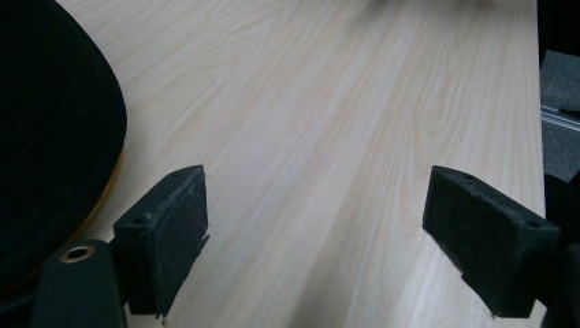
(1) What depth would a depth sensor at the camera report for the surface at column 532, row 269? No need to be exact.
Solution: approximately 6cm
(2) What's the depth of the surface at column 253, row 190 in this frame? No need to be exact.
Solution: approximately 17cm
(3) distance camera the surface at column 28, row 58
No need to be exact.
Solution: approximately 12cm
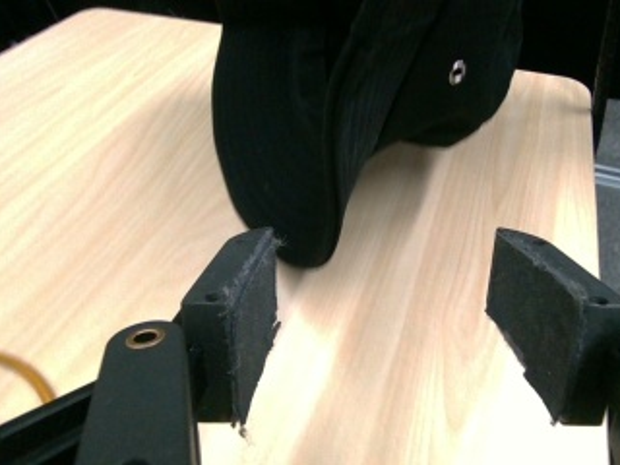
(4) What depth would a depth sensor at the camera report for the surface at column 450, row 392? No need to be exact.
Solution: approximately 20cm
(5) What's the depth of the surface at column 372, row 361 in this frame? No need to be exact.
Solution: approximately 22cm
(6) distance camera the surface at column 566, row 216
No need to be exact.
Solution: approximately 27cm
